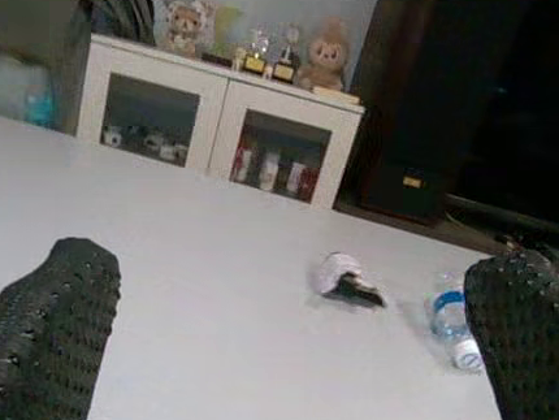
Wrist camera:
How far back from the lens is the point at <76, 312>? 3.1 inches
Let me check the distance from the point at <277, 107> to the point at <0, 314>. 52.1 inches
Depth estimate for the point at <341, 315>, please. 20.9 inches
